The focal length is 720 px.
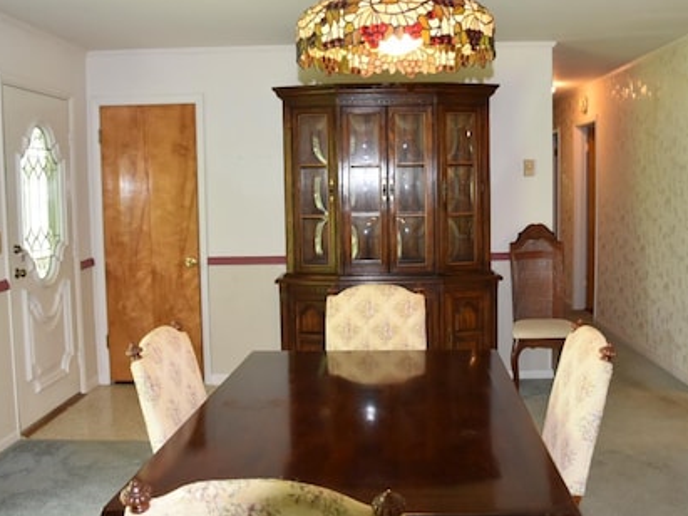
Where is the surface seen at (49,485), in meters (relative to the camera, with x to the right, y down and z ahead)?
(-1.34, 1.03, 3.39)

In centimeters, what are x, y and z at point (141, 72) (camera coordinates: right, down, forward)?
(-136, -125, 493)

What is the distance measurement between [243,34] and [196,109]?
713mm

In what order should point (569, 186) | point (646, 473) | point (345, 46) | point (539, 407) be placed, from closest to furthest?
1. point (345, 46)
2. point (646, 473)
3. point (539, 407)
4. point (569, 186)

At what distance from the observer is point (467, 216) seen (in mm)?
4506

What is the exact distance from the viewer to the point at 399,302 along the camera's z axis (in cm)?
308

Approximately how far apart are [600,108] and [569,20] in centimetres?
260

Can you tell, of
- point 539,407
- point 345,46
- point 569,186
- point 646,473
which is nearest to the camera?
point 345,46

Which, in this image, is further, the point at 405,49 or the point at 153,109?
the point at 153,109

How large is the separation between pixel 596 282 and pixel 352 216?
10.8ft

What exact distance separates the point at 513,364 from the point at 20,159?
3.12 meters

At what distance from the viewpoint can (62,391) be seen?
4.60 metres

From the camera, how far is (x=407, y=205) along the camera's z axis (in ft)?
14.7

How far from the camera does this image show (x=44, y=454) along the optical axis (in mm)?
3774

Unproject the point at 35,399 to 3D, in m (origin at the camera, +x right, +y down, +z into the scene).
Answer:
(-1.76, 0.81, 4.25)

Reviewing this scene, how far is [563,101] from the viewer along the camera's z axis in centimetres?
780

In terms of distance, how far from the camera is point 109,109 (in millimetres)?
4965

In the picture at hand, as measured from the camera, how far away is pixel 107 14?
3.88 m

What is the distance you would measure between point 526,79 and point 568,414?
3125 mm

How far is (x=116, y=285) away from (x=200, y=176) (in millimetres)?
951

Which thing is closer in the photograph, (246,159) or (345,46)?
(345,46)

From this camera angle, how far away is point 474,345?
4.51 metres

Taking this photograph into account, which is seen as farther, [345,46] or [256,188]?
[256,188]
